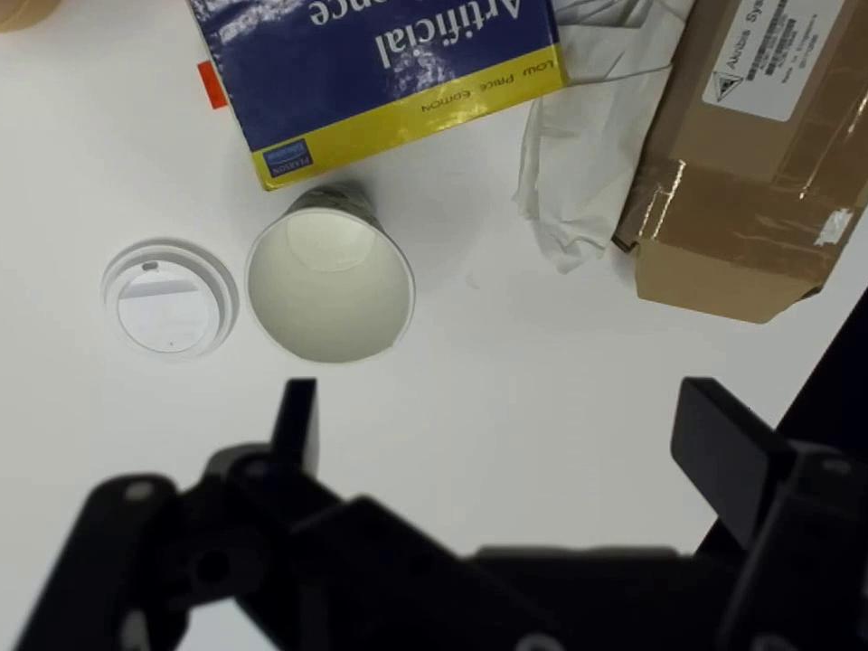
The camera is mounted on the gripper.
With the white lid located at [169, 287] as reference, choose right or left: where is the cup located at [330, 272] in the image?
A: right
B: left
=> A
Robot gripper fingers open to 4cm: is the white lid located at [169, 287] too wide to fit between them?
A: No
B: Yes
=> B
